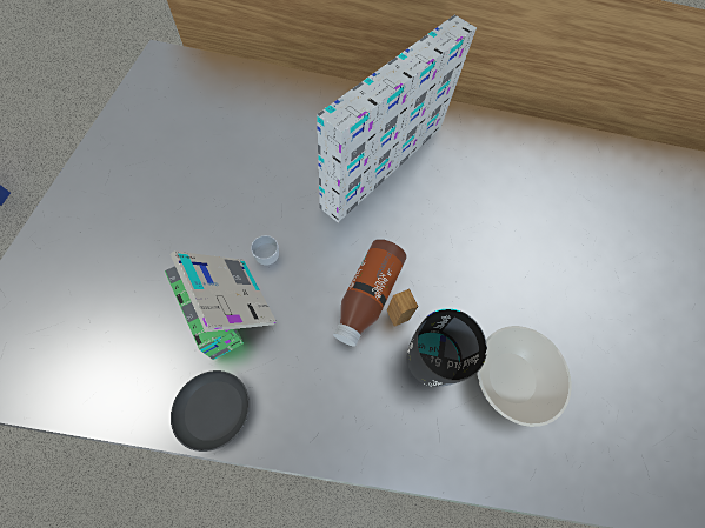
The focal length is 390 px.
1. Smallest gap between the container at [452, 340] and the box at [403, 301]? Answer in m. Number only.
0.018
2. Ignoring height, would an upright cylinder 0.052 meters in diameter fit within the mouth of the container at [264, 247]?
No.
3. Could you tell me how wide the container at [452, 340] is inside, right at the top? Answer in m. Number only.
0.075
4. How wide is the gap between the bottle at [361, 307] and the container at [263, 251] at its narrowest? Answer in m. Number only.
0.105
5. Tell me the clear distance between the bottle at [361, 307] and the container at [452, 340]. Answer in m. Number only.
0.047
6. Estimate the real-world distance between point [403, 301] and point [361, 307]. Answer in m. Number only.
0.049
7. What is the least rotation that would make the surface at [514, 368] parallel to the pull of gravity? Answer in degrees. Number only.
90
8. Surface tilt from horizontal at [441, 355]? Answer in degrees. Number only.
0
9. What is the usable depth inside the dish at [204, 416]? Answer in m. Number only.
0.013
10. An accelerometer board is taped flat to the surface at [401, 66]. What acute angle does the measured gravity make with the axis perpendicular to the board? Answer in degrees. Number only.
0
